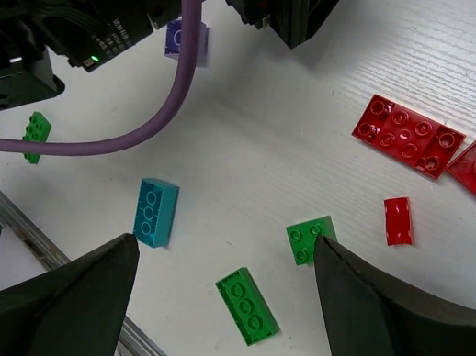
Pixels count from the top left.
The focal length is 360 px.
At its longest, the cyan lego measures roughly 3 inches.
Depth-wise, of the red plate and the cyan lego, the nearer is the red plate.
